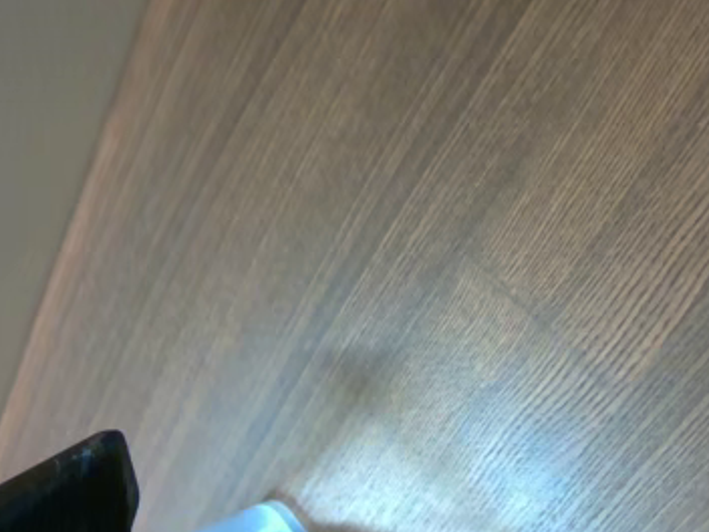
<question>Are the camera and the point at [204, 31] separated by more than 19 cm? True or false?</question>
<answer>True</answer>
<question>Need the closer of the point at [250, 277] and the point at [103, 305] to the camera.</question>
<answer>The nearer to the camera, of the point at [250, 277] and the point at [103, 305], is the point at [250, 277].</answer>
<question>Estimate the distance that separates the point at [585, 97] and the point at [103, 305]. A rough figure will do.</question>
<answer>In the real scene, the point at [585, 97] and the point at [103, 305] are separated by 38 cm, point to point.</answer>
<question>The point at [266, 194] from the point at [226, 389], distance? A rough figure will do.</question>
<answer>From the point at [266, 194] to the point at [226, 389] it is 13 cm.</answer>
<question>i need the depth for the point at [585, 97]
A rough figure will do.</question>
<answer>The point at [585, 97] has a depth from the camera of 28 cm.</answer>
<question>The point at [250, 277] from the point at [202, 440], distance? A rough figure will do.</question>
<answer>distance from the point at [250, 277] to the point at [202, 440] is roughly 12 cm</answer>
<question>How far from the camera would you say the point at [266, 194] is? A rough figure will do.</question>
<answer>Seen from the camera, the point at [266, 194] lies at a depth of 41 cm.</answer>
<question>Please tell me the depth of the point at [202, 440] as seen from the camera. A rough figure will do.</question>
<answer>The point at [202, 440] appears at a camera distance of 46 cm.</answer>
